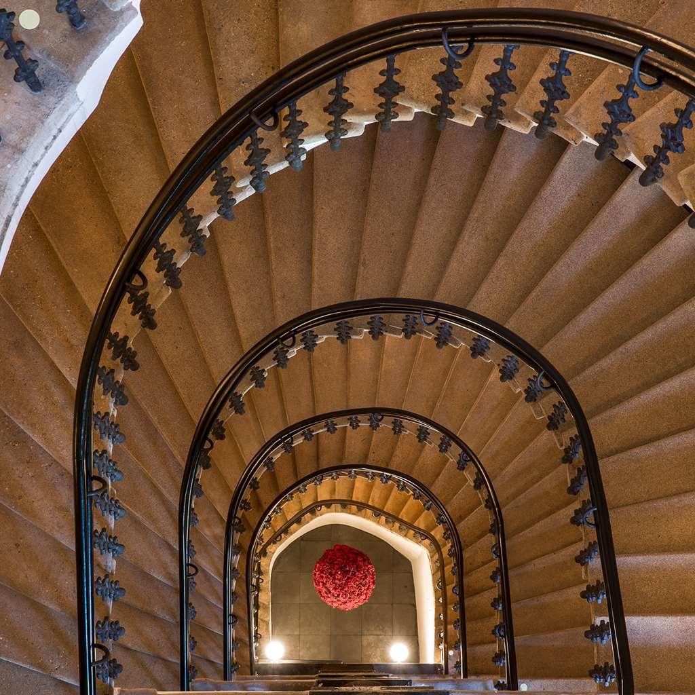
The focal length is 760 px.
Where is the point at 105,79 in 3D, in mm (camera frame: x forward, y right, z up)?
(1969, -629, 696)

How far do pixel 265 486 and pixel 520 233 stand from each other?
4658mm

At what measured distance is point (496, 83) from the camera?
2.89 m

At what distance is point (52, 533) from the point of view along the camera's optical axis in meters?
3.19

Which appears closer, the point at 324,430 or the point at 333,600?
the point at 324,430

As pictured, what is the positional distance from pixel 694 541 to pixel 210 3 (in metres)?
3.41

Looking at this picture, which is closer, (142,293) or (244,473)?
(142,293)

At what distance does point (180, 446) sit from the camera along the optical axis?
203 inches

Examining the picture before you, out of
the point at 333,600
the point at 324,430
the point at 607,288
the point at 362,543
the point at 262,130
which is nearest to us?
the point at 262,130

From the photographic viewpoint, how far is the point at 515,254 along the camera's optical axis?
456 cm

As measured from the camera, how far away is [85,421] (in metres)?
2.79

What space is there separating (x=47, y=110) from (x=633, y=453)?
10.7 ft

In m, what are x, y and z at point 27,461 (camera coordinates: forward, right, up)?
(3.06, -1.29, -0.46)

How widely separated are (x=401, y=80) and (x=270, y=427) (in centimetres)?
368

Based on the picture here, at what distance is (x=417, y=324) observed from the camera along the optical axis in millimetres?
4613

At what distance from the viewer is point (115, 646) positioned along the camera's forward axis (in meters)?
3.97

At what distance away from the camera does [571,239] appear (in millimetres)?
4441

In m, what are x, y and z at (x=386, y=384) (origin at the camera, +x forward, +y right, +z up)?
(6.48, 0.33, -0.32)

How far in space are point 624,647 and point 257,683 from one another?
3282 millimetres

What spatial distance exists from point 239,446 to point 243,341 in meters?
1.66

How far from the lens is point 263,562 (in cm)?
1061

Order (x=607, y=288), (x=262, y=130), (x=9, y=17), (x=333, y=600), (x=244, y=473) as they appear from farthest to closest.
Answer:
(x=333, y=600), (x=244, y=473), (x=607, y=288), (x=262, y=130), (x=9, y=17)

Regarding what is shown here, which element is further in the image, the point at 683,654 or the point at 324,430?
the point at 324,430
